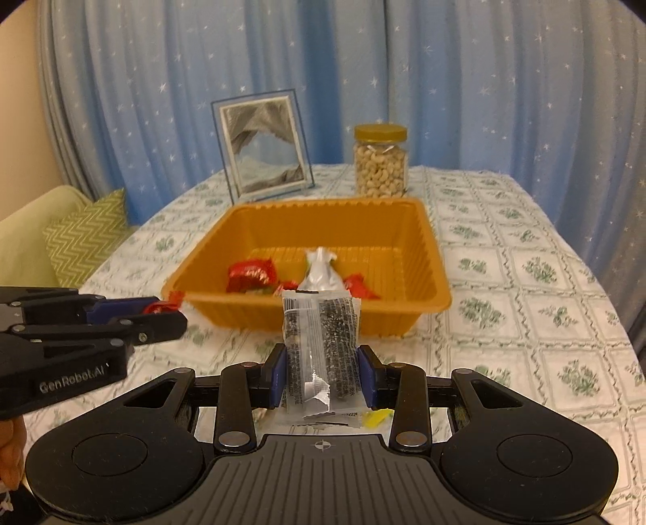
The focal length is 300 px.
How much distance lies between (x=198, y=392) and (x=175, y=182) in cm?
108.2

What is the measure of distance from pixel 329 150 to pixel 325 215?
48.2 centimetres

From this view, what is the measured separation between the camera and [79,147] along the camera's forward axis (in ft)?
3.001

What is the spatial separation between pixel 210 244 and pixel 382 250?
224mm

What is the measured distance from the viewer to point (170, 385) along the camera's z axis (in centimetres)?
7.8

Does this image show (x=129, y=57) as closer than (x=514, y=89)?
No

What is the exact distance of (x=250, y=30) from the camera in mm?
607

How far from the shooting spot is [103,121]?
3.001 feet

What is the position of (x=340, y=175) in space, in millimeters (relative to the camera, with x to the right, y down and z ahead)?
(45, -240, 676)

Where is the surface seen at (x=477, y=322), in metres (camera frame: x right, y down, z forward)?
(0.162, 0.044, 0.282)

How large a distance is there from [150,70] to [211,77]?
253 millimetres

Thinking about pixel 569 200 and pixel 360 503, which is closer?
pixel 360 503

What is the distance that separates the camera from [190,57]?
0.677 meters

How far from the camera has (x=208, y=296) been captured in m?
0.261

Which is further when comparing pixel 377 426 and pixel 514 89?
pixel 514 89

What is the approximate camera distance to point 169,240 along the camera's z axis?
1.627ft

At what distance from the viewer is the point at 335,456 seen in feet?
0.171

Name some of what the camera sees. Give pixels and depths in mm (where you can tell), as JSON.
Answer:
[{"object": "clear black-and-white snack packet", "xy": [321, 351]}, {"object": "green cushion", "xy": [87, 238], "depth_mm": 800}, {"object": "orange plastic tray", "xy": [428, 259], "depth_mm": 278}, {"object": "patterned tablecloth", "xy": [525, 283], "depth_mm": 316}, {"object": "silver-white snack pack", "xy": [321, 275], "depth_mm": 329}]
